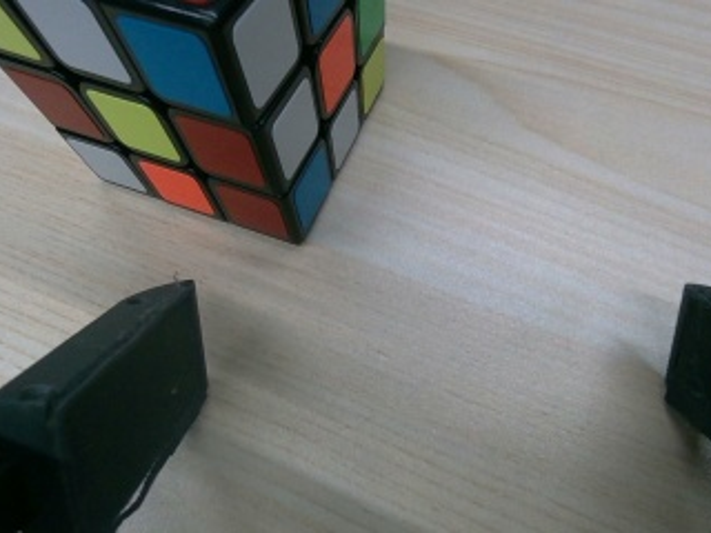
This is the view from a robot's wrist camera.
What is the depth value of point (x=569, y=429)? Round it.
9 cm
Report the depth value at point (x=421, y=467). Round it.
9 cm
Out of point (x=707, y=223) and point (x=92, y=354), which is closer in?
Point (x=92, y=354)
